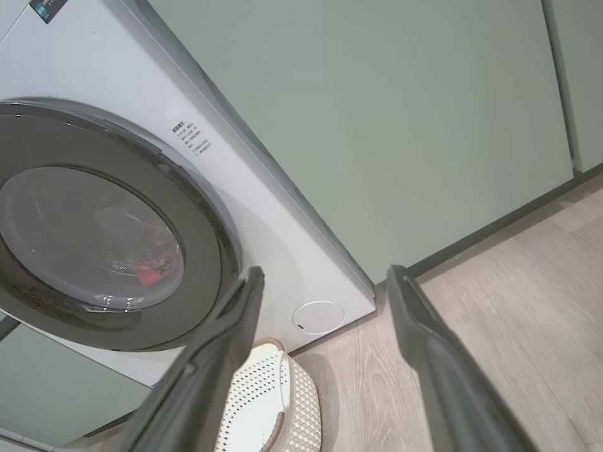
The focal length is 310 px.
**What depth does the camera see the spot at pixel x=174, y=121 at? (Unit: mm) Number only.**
448

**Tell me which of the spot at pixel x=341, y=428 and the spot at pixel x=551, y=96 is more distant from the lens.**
spot at pixel x=341, y=428

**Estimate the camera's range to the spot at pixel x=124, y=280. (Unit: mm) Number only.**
684

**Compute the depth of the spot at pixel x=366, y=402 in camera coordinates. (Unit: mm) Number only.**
568

